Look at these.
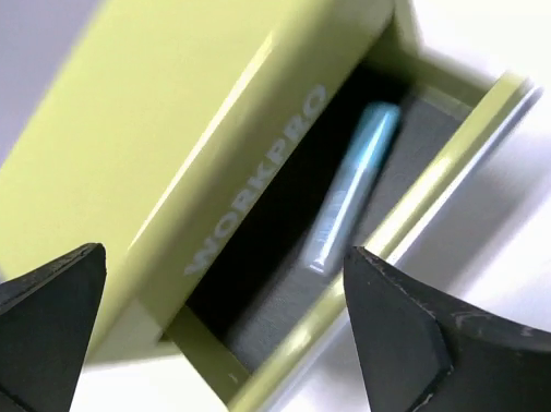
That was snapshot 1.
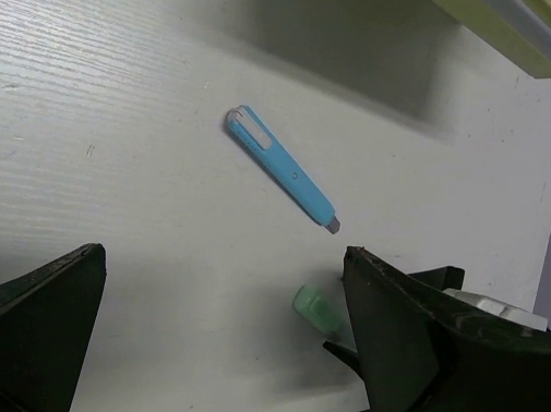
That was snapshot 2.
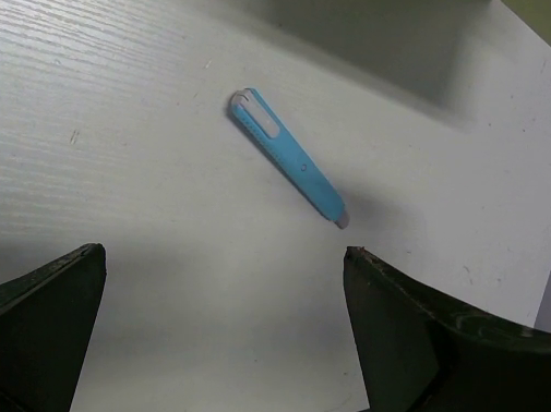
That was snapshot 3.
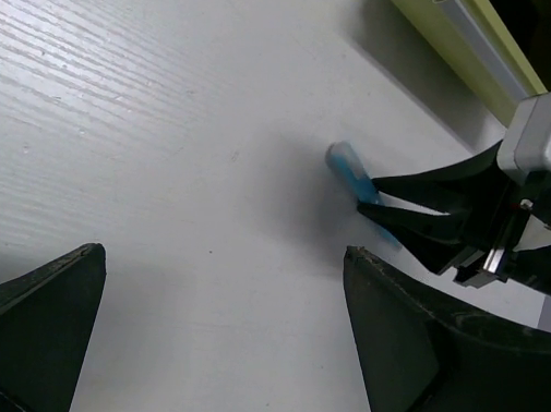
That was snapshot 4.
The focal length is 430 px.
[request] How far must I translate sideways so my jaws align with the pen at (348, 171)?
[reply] 90 millimeters to the right.
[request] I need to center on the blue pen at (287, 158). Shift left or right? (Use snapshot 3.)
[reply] Right, judging by the image.
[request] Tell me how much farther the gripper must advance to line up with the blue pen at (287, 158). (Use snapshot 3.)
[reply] 114 millimeters along the approach axis.
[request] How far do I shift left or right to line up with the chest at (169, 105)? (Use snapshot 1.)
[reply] Around 31 millimeters to the left.
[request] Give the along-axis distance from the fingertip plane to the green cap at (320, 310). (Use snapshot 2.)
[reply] Roughly 75 millimeters.
